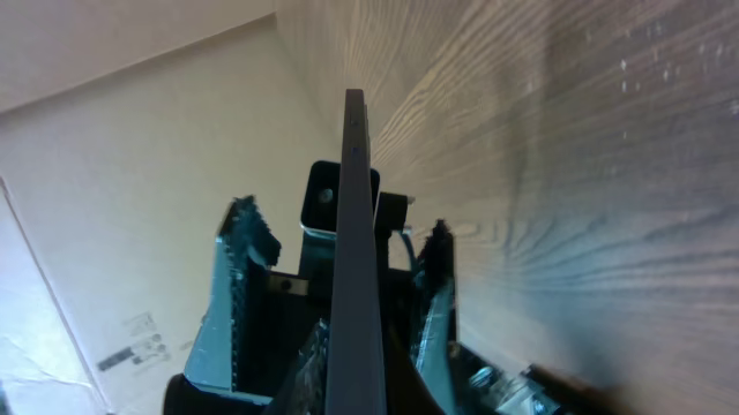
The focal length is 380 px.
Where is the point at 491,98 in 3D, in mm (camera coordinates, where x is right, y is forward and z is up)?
(97, 288, 83)

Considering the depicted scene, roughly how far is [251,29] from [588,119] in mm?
816

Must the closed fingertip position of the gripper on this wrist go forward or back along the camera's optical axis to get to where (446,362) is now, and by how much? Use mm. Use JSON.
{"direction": "forward", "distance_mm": 33}

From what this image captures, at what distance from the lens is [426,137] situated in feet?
1.406

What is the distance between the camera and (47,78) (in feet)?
2.254

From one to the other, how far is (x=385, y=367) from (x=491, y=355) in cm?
62.7

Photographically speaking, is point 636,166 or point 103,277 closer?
point 636,166

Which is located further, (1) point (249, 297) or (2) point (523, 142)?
(2) point (523, 142)

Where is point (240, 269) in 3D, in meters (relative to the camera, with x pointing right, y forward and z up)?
(-0.043, 0.129, -0.022)

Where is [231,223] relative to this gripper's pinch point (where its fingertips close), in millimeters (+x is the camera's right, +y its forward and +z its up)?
(-41, 20, 30)

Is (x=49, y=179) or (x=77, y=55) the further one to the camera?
(x=49, y=179)

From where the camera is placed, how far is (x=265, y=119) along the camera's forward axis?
0.861m

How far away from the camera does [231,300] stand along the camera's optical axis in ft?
0.417

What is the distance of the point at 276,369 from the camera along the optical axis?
15.9 centimetres

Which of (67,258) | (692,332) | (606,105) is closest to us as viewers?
(606,105)

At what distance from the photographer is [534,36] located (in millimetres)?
223

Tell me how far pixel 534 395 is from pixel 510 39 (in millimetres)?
420

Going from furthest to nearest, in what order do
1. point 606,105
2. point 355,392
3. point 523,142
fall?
point 523,142 → point 606,105 → point 355,392

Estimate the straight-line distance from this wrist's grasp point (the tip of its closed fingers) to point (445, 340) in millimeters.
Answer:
40

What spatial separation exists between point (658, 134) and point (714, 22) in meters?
0.054

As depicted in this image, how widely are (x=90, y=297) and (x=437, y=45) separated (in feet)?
2.797

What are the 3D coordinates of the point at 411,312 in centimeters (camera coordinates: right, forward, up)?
(2.2, 17.8, -5.1)

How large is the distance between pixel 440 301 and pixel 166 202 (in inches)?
32.83

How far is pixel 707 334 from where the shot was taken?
21.5 centimetres

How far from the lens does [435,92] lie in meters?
0.359

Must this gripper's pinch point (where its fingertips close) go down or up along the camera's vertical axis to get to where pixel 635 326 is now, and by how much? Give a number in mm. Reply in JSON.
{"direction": "down", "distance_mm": 52}

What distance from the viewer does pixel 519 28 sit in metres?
0.231
